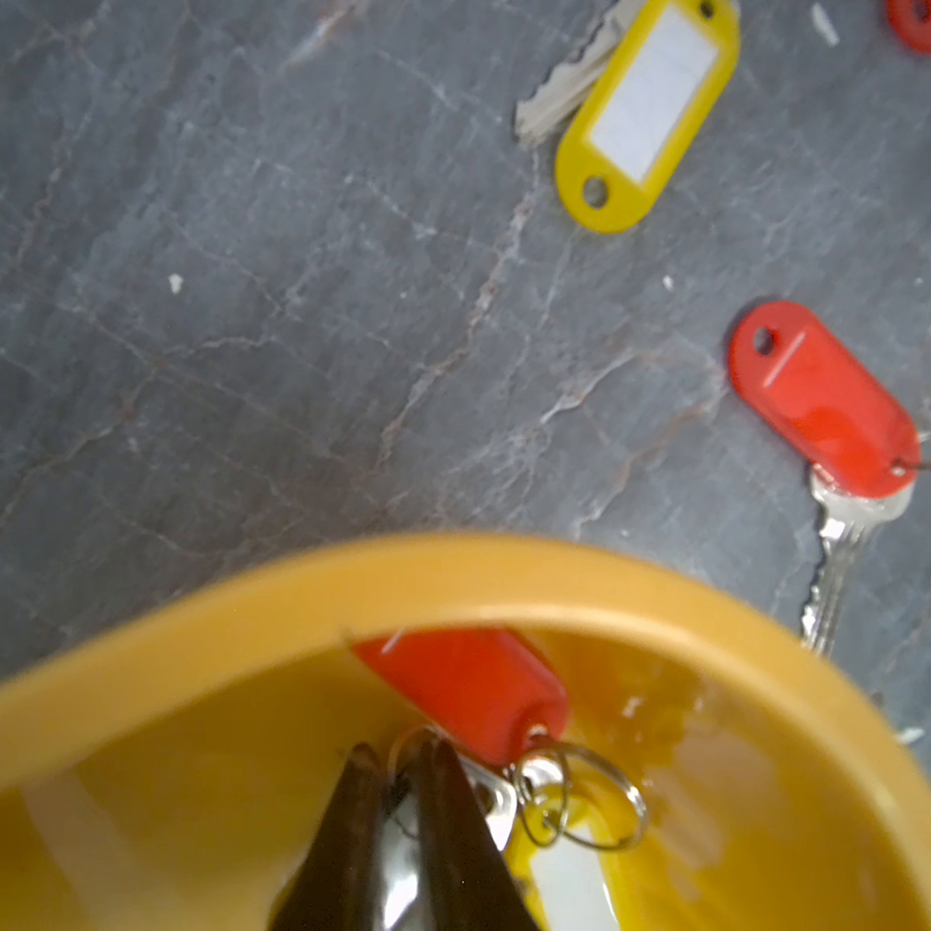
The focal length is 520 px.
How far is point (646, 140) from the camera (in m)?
0.103
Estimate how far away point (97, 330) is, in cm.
9.3
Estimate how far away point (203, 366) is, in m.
0.096
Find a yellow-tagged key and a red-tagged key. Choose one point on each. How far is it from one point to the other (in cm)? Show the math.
Yellow-tagged key: at (624, 143), depth ≈ 10.3 cm
Red-tagged key: at (795, 373), depth ≈ 11.0 cm
Difference across the image ≈ 5.7 cm
Depth difference = 11.0 - 10.3 = 0.7 cm
Straight-line distance = √(difference across the image² + depth difference²) = √(5.7² + 0.7²) = 5.7 cm
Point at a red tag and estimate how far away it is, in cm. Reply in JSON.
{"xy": [925, 33], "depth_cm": 11.3}
